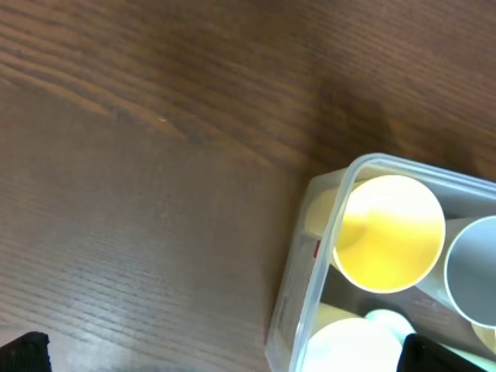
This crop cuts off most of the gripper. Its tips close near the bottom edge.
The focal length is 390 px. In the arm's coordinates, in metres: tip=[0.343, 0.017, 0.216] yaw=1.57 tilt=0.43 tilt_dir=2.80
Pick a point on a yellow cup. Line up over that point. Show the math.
Yellow cup: at (388, 247)
Where the gripper would land: (176, 244)
Offset right in the picture ≈ 0.153 m
Offset up in the picture ≈ 0.002 m
Picture right, in the arm's axes = (cos(yaw), sin(yaw)) = (cos(1.57), sin(1.57)) = (0.001, 1.000)
Picture up, in the arm's axes = (-sin(yaw), cos(yaw)) = (-1.000, 0.001)
Move = offset right · picture right + offset up · picture up = 0.153 · (0.001, 1.000) + 0.002 · (-1.000, 0.001) = (-0.002, 0.153) m
New position = tip + move = (0.343, 0.017) + (-0.002, 0.153) = (0.341, 0.170) m
Distance to move = √((-0.002)² + 0.153²) = 0.153 m
Lined up already (within 0.02 m)? 0.153 ≥ 0.02, so no
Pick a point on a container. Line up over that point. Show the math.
Container: at (471, 197)
Where the gripper would land: (176, 244)
Offset right in the picture ≈ 0.191 m
Offset up in the picture ≈ 0.039 m
Picture right, in the arm's axes = (cos(yaw), sin(yaw)) = (cos(1.57), sin(1.57)) = (0.001, 1.000)
Picture up, in the arm's axes = (-sin(yaw), cos(yaw)) = (-1.000, 0.001)
Move = offset right · picture right + offset up · picture up = 0.191 · (0.001, 1.000) + 0.039 · (-1.000, 0.001) = (-0.039, 0.191) m
New position = tip + move = (0.343, 0.017) + (-0.039, 0.191) = (0.304, 0.208) m
Distance to move = √((-0.039)² + 0.191²) = 0.195 m
Lined up already (within 0.02 m)? 0.195 ≥ 0.02, so no
